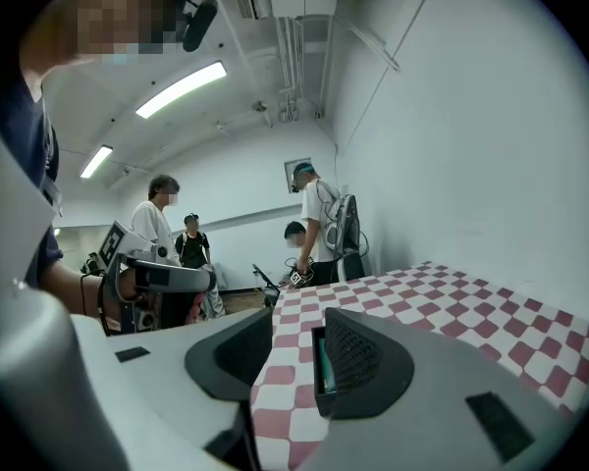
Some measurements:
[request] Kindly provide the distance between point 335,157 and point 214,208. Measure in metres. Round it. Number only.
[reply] 2.37
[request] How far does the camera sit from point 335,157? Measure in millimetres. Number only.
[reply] 2321
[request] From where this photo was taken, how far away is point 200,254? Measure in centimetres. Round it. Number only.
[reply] 200
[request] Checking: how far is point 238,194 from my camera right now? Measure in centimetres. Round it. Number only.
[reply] 255
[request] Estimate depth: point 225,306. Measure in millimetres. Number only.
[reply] 2427
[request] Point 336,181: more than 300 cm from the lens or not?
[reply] nope
